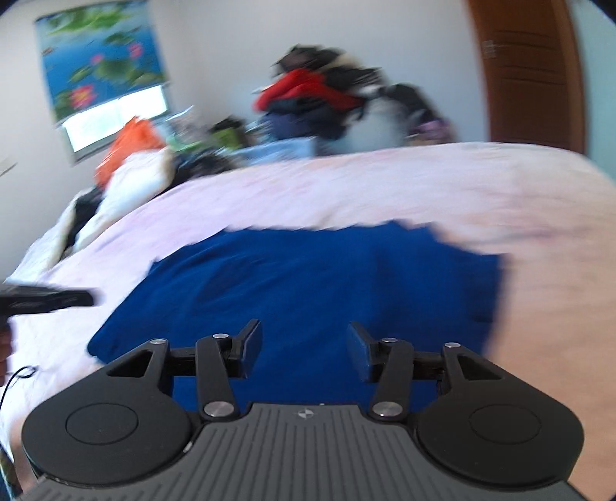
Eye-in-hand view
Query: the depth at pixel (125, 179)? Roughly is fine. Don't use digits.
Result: Ninety-one centimetres
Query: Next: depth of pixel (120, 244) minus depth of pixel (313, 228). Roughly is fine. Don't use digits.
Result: Twenty-one centimetres
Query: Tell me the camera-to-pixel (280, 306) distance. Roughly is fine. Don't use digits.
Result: Twenty-six centimetres
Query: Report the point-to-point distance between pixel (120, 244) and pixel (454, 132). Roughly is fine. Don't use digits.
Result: Two hundred forty-three centimetres
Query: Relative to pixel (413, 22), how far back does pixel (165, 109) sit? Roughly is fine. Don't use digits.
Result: Eighty-three centimetres
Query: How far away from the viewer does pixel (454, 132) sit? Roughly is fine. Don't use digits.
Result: Two hundred one centimetres
